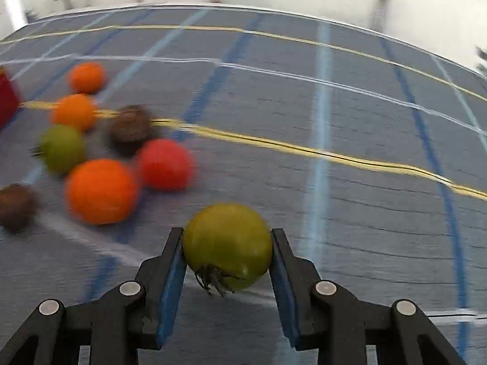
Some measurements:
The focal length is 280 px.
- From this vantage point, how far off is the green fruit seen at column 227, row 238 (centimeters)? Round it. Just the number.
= 10
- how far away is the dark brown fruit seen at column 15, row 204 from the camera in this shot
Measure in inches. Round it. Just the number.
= 5
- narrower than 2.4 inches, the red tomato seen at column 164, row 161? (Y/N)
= Y
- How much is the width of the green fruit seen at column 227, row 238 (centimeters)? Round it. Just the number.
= 3
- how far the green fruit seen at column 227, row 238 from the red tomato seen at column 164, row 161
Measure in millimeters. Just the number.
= 72
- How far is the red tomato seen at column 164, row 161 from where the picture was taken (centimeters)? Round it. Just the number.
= 16
